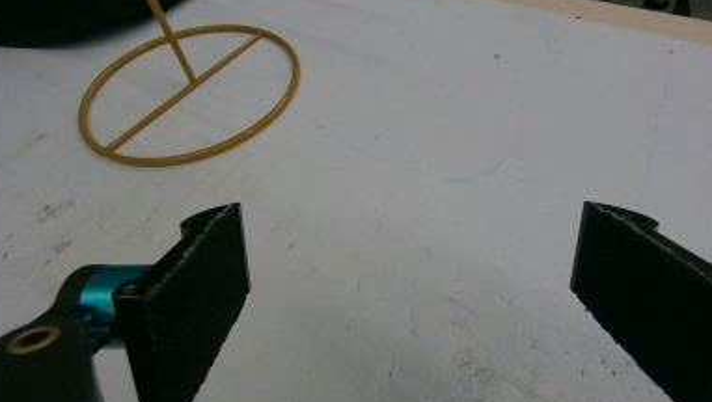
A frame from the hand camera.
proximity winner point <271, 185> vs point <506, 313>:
Point <506, 313>.
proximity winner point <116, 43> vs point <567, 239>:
Point <567, 239>.
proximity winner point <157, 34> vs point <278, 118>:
Point <278, 118>.
